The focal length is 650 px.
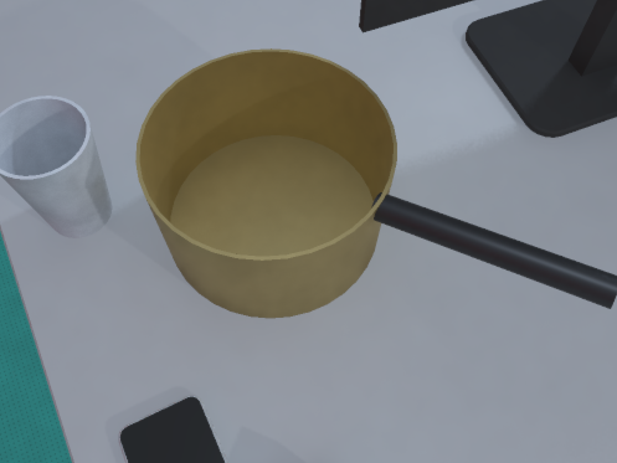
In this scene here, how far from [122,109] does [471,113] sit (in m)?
0.36

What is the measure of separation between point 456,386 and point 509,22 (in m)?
0.41

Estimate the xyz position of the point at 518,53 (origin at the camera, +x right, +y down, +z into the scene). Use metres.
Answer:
(0.224, -0.189, 0.686)

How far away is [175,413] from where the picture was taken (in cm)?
50.3

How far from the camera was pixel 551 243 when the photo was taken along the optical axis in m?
0.58

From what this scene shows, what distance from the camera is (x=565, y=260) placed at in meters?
0.42

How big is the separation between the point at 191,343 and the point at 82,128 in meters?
0.20

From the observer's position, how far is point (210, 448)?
1.609ft

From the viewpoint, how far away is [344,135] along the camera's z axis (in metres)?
0.60

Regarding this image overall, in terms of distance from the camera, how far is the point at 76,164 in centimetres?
49.6

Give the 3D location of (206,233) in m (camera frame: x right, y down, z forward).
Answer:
(-0.092, 0.002, 0.585)

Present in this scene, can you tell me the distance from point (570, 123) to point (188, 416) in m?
0.45

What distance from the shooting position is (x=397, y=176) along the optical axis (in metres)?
0.62

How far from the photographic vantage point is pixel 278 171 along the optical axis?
0.62m

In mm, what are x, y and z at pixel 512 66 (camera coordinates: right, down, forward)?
(214, -174, 677)

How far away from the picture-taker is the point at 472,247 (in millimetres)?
444

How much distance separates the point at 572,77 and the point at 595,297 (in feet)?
1.12
